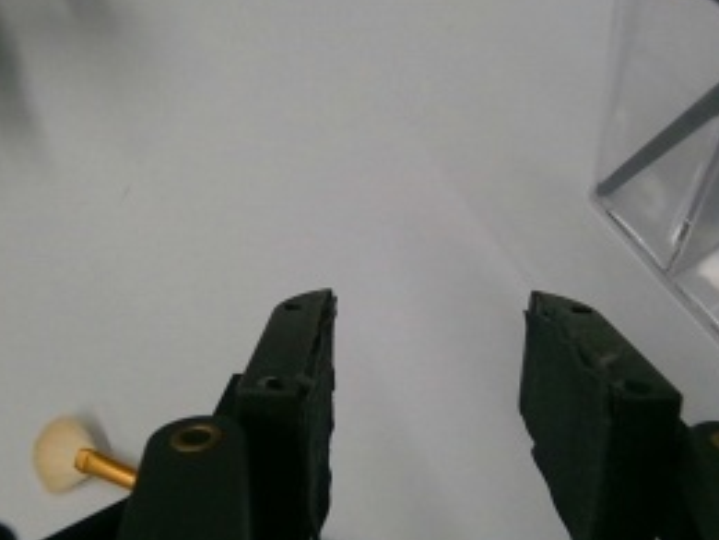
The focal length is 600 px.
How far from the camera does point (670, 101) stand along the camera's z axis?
14.5 cm

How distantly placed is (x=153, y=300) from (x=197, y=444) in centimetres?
18.8

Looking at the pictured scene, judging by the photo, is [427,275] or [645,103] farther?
[427,275]

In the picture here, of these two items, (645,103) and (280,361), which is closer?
(280,361)

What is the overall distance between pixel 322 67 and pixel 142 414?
0.168 m

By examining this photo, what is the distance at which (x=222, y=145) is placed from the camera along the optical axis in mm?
273

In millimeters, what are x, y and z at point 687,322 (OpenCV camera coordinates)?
(101, 16, 183)

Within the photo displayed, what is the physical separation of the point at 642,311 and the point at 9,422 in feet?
0.778

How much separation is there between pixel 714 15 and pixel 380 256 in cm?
13.2

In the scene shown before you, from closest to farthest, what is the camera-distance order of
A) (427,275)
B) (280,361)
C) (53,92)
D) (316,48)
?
(280,361) → (427,275) → (316,48) → (53,92)

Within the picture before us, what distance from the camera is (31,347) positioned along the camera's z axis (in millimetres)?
250

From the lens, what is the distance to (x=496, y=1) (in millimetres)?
267

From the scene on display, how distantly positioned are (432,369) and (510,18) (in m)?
0.159

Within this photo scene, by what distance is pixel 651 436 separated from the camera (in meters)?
0.068

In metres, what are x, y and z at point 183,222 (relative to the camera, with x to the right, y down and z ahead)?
(-0.075, -0.020, 0.258)

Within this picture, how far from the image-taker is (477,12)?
0.268 m

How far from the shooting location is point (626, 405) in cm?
6.8

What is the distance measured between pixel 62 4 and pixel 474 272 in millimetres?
308

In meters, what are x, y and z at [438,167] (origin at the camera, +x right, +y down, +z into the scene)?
(0.031, -0.039, 0.234)

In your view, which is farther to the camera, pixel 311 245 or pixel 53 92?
pixel 53 92

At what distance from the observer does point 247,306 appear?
0.754ft

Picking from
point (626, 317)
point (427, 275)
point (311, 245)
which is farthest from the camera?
point (311, 245)

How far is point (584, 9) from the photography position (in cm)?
25.1
